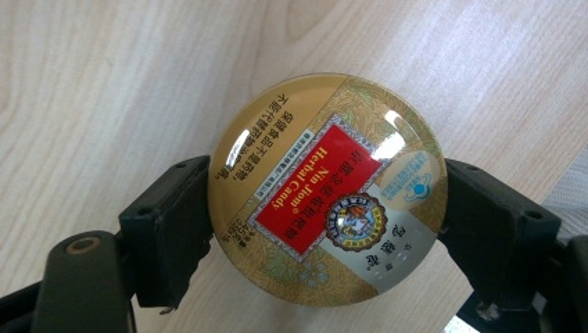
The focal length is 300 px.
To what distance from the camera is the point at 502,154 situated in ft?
0.410

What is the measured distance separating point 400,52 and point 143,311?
164mm

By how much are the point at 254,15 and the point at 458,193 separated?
99 millimetres

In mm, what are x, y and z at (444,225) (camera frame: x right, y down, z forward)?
(46, 18, 92)

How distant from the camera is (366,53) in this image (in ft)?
0.396

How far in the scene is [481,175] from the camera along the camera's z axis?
8.4cm

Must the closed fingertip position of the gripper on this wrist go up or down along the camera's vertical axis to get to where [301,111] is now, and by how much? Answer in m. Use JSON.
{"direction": "up", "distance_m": 0.022}

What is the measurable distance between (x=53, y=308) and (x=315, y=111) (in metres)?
0.067

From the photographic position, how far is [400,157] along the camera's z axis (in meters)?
0.083

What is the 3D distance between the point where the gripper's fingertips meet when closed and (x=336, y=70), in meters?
0.048

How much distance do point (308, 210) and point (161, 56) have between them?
9.1 centimetres

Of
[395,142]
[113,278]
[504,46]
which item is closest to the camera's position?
[113,278]

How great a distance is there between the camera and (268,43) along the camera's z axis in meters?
0.122

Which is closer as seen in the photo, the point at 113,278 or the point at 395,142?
the point at 113,278

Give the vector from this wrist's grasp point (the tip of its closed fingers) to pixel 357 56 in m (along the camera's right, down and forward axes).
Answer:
(0.016, -0.052, 0.008)

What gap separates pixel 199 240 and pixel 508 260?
7.7 cm

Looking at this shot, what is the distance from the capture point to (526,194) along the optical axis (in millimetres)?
127

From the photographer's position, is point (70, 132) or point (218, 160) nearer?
point (218, 160)

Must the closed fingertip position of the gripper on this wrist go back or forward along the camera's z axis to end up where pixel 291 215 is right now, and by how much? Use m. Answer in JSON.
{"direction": "back", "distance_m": 0.027}

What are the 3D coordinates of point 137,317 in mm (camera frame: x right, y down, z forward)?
(-75, 72, 143)

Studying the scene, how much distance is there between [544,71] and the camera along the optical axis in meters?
0.119

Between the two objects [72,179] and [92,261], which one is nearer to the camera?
[92,261]

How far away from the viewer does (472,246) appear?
0.262 ft

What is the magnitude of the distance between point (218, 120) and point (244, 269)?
0.214 ft

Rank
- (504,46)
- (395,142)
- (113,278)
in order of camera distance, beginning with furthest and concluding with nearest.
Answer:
(504,46) → (395,142) → (113,278)

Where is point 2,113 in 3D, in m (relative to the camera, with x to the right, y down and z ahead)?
(-0.128, -0.024, 0.131)

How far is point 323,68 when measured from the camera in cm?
12.2
